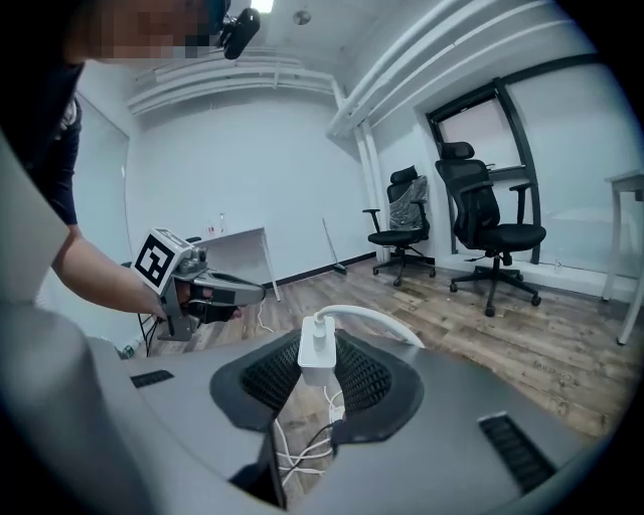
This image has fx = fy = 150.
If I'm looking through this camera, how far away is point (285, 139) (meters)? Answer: 1.86 m
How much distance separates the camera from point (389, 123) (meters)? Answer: 1.54 m
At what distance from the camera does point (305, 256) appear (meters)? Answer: 2.16 m
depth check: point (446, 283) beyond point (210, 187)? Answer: No
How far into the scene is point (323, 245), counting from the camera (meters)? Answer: 2.23 m
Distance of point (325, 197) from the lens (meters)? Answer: 2.17 m
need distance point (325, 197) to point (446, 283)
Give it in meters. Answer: 1.85 m
